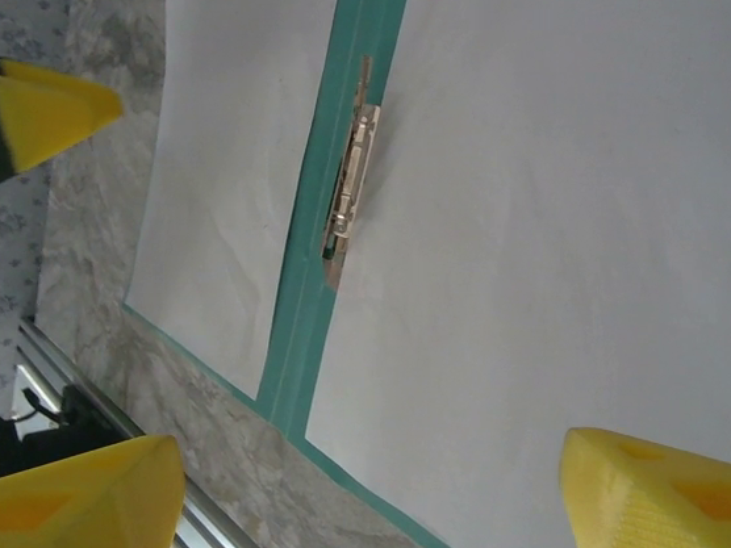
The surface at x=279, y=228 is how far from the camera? 34.4 centimetres
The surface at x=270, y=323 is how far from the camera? 34.9 centimetres
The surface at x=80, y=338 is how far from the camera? 57.7 centimetres
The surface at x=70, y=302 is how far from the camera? 60.1 centimetres
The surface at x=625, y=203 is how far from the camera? 20.2 centimetres
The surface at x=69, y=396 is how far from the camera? 57.6 centimetres
